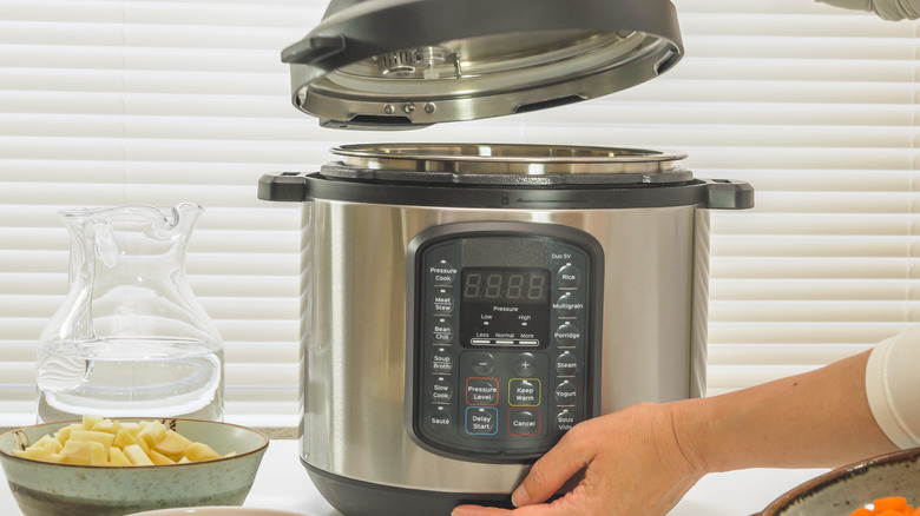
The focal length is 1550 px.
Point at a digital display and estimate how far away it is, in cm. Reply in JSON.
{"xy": [505, 285], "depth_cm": 105.0}
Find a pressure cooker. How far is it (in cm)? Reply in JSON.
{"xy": [490, 306], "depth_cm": 105.1}
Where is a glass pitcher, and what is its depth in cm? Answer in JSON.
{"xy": [129, 323], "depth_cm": 117.9}
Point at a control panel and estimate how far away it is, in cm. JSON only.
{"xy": [503, 337], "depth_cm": 105.2}
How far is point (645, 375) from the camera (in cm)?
108.5
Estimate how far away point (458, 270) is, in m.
1.051
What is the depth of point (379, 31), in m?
0.975
